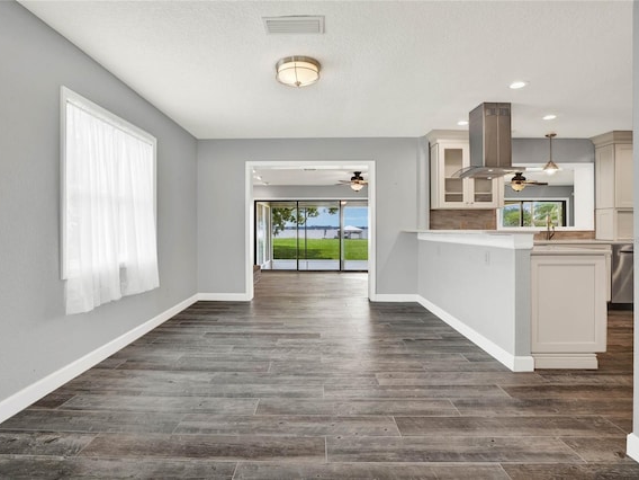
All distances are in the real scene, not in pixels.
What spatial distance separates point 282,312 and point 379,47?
3.37 metres

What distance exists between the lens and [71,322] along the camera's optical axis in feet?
8.57

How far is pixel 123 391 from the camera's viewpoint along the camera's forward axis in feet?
7.91

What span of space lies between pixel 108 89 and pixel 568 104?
4.93 metres

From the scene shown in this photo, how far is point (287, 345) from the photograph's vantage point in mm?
3418

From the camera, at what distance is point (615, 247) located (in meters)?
5.20

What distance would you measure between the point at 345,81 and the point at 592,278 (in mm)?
2712

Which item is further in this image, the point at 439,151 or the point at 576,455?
the point at 439,151

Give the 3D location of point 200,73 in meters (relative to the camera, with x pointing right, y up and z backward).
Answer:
(-1.10, 1.53, -3.23)

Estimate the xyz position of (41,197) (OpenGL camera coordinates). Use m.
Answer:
(-1.89, 0.29, -2.33)

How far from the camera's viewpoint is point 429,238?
4.96 m

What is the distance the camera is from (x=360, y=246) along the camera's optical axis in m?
10.3

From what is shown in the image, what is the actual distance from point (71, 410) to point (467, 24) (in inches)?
145

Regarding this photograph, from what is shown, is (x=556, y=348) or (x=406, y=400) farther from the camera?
(x=556, y=348)

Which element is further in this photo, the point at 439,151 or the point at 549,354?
the point at 439,151

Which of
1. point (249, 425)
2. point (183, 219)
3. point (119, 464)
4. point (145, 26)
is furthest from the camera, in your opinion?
point (183, 219)

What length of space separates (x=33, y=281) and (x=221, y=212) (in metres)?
3.39

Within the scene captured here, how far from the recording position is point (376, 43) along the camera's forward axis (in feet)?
9.08

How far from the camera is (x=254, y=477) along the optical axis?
1594mm

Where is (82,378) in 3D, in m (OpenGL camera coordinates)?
(-1.80, -1.05, -2.62)

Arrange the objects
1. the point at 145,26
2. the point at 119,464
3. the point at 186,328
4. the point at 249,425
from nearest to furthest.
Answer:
the point at 119,464 → the point at 249,425 → the point at 145,26 → the point at 186,328

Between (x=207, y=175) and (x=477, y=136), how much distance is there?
3879 mm

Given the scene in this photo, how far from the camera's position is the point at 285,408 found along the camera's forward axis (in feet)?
7.24
